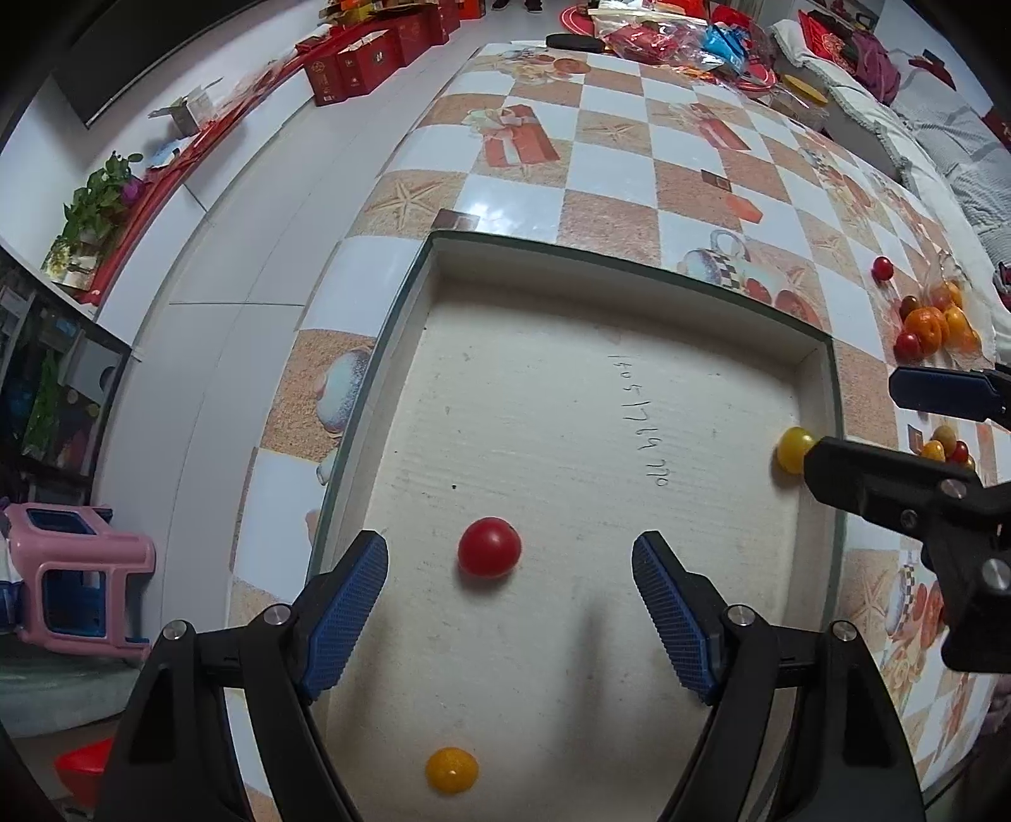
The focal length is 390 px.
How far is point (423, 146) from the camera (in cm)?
22.6
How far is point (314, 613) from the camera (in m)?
0.074
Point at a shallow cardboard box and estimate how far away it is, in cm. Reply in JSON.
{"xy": [632, 272], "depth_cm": 15.9}
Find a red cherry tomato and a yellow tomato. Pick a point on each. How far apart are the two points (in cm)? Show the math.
Red cherry tomato: at (490, 547), depth ~ 13.5 cm
Yellow tomato: at (795, 447), depth ~ 14.8 cm
Difference across the image ~ 14.5 cm
Depth difference = 14.8 - 13.5 = 1.3 cm
Straight-line distance = sqrt(difference across the image**2 + depth difference**2) = sqrt(14.5**2 + 1.3**2) = 14.6 cm
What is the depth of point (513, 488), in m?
0.160
